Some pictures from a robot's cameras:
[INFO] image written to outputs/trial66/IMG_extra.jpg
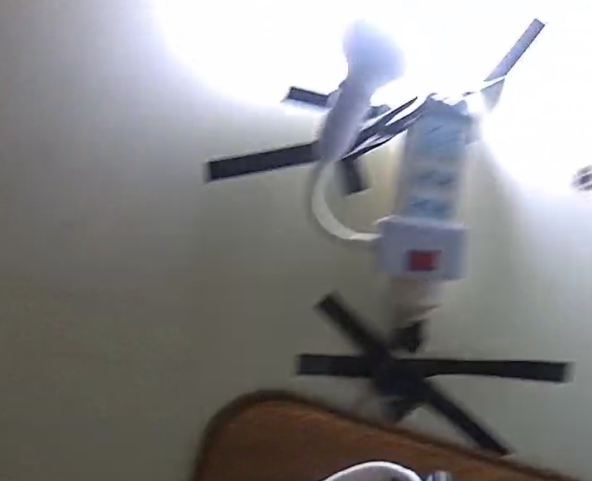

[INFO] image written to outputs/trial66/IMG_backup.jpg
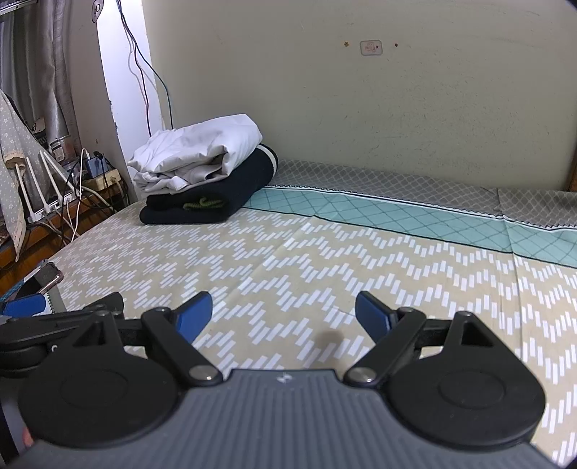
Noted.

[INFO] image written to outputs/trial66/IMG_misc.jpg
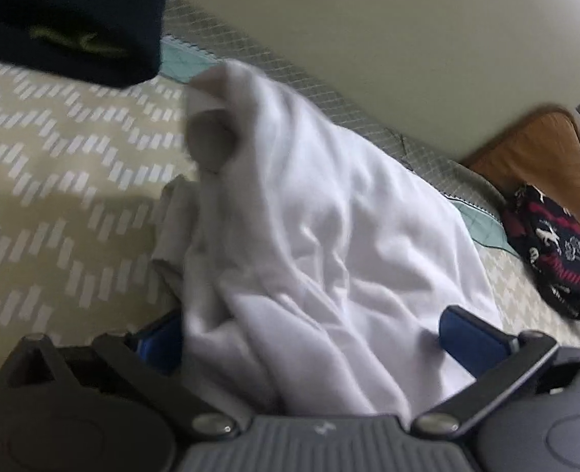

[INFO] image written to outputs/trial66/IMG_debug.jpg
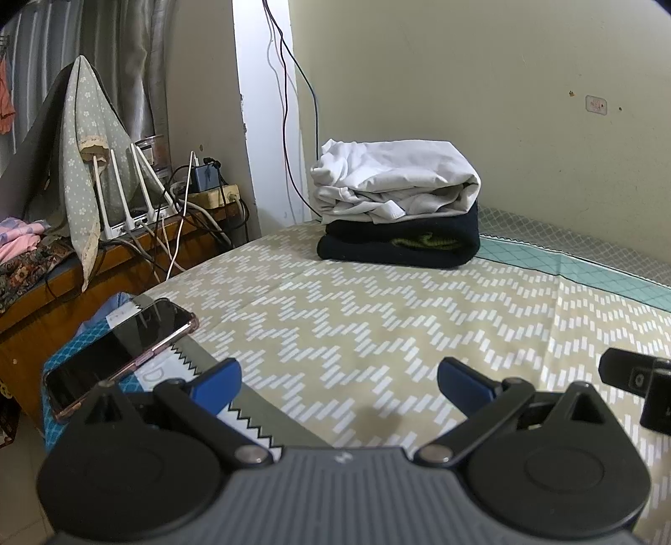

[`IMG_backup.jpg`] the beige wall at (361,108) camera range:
38.9 cm.
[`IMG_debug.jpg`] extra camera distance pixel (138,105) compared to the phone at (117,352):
41.6 cm.
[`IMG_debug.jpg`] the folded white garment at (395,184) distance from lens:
31.1 cm.
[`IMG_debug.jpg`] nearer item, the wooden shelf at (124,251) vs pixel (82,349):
Pixel (82,349).
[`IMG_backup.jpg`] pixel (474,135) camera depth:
31.1 cm.
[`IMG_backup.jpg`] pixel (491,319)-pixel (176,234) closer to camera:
Pixel (491,319).
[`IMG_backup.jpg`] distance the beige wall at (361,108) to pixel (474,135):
18.7 cm.
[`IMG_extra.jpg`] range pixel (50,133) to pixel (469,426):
60.8 cm.
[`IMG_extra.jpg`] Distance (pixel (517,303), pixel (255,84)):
38.4 cm.
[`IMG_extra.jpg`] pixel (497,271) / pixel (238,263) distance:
28.2 cm.
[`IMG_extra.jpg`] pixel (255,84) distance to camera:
70.3 cm.
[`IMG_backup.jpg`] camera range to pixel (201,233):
32.9 cm.
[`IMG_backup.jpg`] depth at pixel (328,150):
45.7 cm.
